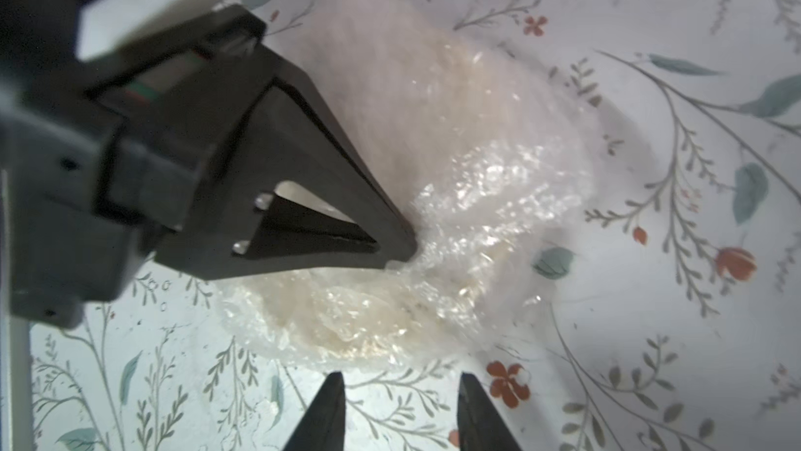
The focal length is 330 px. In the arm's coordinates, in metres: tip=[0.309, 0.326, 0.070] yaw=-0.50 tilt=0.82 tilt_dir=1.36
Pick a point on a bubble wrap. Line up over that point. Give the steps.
Bubble wrap: pixel (451, 295)
Going straight down, the gripper lands at: (439, 370)
Error right in the image ≈ 0.010 m
Error up in the image ≈ 0.028 m
Image right, in the arm's axes = (cos(yaw), sin(yaw)) = (cos(-0.50), sin(-0.50)) = (0.878, -0.479)
Image up, in the arm's axes = (-sin(yaw), cos(yaw)) = (0.479, 0.878)
Move = error right × image right + error up × image up = 0.010 × (0.878, -0.479) + 0.028 × (0.479, 0.878) = (0.022, 0.020) m
Goal = tip + move = (0.309, 0.326) + (0.022, 0.020) = (0.331, 0.346) m
Length of the move = √(0.022² + 0.020²) = 0.030 m
Lined up already (within 0.02 m)? 0.030 ≥ 0.02, so no
